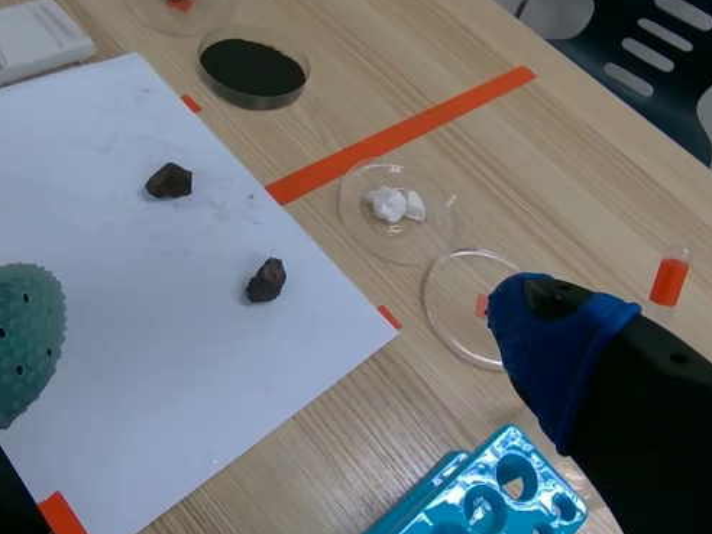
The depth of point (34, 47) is 0.389 meters.
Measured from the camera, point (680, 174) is 0.543 meters away.
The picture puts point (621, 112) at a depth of 0.574 meters.
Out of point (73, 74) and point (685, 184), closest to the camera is point (73, 74).
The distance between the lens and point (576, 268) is 0.434 meters.
